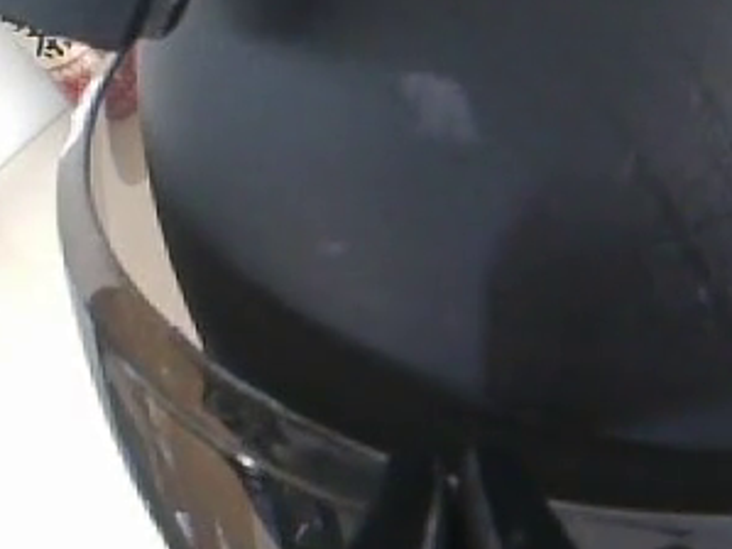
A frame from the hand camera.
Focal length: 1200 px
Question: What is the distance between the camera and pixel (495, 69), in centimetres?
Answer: Maybe 12 centimetres.

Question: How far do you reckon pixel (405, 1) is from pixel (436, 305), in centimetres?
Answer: ~3 centimetres

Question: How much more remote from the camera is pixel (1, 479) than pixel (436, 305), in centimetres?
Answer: Around 59 centimetres deeper.

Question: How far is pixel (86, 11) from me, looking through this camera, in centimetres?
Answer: The camera is 12 centimetres from pixel (86, 11).

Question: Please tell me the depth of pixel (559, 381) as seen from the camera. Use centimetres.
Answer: 13 centimetres or so.

